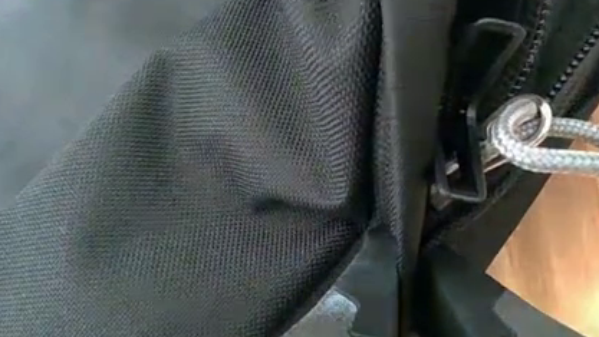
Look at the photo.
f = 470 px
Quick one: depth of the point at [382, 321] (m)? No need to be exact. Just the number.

0.06

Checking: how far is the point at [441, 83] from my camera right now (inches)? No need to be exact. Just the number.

3

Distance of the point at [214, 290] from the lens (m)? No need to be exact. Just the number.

0.12

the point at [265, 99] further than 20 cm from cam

nope

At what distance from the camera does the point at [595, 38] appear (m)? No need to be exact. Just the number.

0.09

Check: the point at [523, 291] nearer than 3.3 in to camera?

nope

